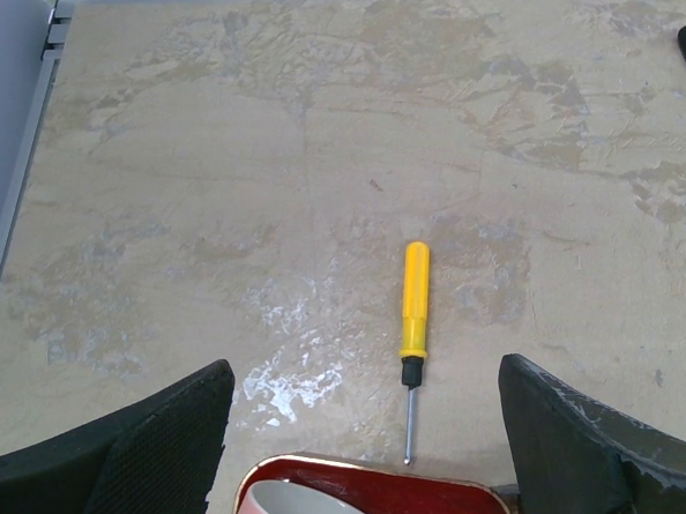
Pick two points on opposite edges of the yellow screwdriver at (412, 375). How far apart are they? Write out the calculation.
True size ≈ 14.7 cm
Endpoints: (410, 463), (416, 242)
Size in pixels = √((416 - 410)² + (463 - 242)²) = 221 px
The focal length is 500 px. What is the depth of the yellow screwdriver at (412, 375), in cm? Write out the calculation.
Depth = focal length · true size / size in pixels = 500 · 14.7 / 221 = 33.3 cm
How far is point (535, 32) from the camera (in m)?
0.414
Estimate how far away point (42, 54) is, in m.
0.454
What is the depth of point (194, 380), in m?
0.121
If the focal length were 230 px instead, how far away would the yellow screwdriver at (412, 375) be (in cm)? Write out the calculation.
Depth = focal length · true size / size in pixels = 230 · 14.7 / 221 = 15.3 cm
